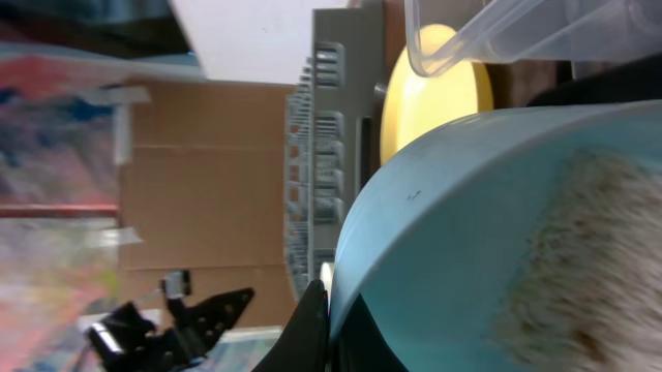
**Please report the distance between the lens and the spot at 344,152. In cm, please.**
It's roughly 46.5 cm from the lens.

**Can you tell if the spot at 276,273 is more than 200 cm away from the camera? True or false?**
False.

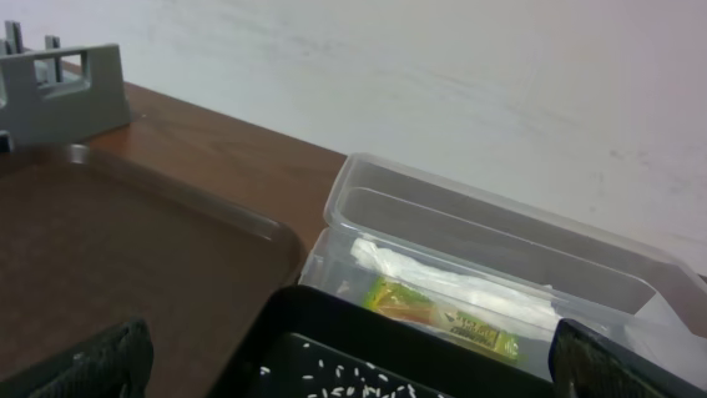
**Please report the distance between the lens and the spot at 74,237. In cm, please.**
It's roughly 32.5 cm from the lens.

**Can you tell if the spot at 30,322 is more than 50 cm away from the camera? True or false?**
False.

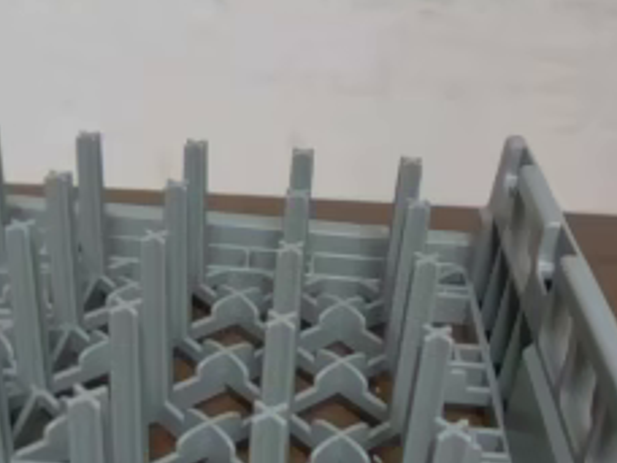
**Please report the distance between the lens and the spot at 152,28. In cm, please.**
It's roughly 57.5 cm from the lens.

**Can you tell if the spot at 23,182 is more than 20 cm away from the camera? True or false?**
True.

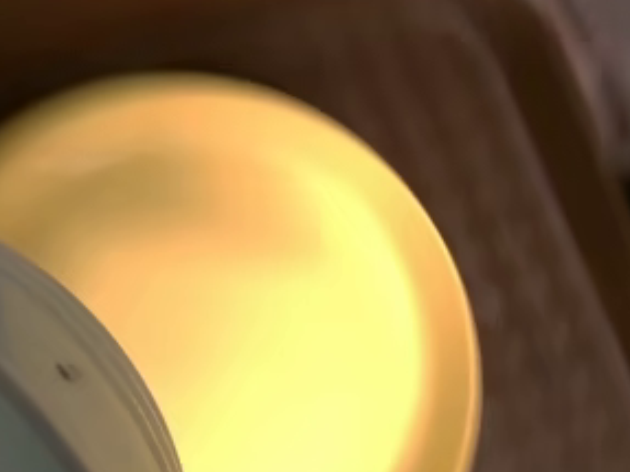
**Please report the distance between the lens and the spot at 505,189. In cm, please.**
It's roughly 27.4 cm from the lens.

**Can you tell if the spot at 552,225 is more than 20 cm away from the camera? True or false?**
True.

